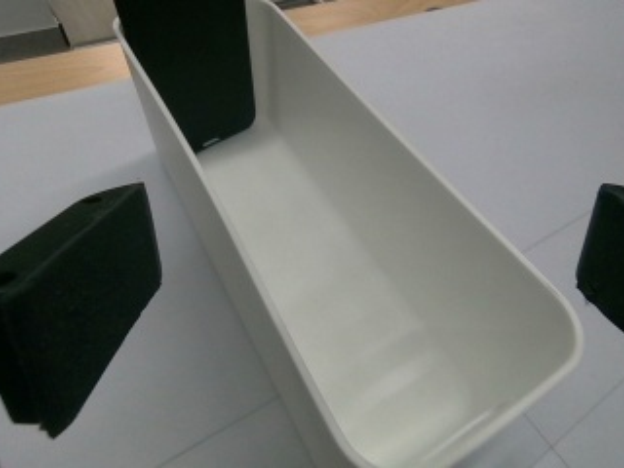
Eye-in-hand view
the phone seen at 190,67 distance from the bin seen at 474,254 ... 8.2 inches
nearer to lens (the bin seen at 474,254 / the phone seen at 190,67) ... the bin
the spot at 307,402 range from camera ... 5.4 inches
measured depth of the spot at 517,273 ... 6.3 inches
